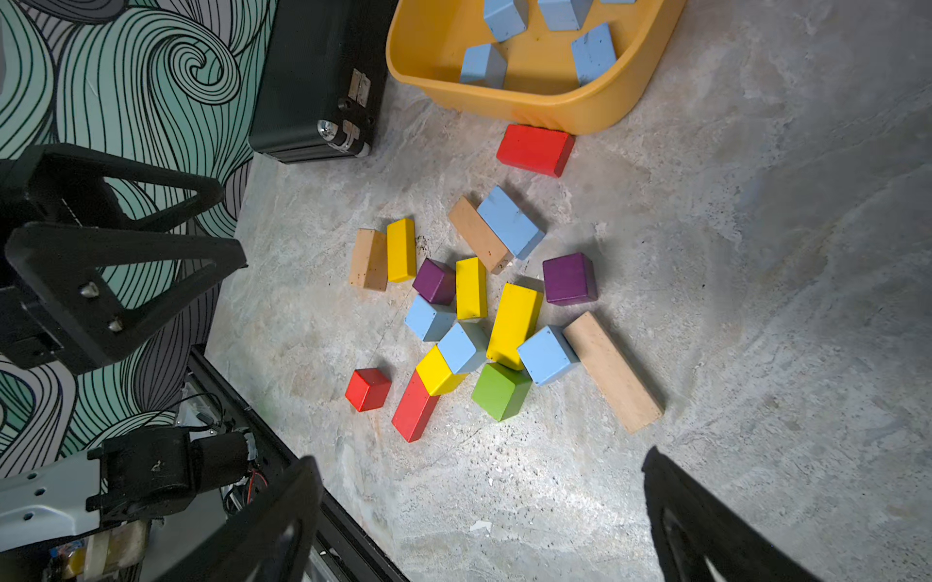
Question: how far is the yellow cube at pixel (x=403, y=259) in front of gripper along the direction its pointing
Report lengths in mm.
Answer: 252 millimetres.

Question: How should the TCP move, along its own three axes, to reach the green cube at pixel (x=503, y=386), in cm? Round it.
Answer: Right 2 centimetres / down 8 centimetres / forward 12 centimetres.

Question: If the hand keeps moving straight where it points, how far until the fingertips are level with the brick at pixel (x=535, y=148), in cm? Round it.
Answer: 23 centimetres.

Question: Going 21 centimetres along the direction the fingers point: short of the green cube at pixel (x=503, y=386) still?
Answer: No.

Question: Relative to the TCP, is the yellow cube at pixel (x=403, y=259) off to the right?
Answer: No.

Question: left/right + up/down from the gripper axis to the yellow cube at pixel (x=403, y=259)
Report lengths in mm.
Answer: Left 76 millimetres / down 39 millimetres.

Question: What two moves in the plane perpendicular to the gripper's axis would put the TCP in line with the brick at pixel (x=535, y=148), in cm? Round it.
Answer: Right 5 centimetres / up 6 centimetres.

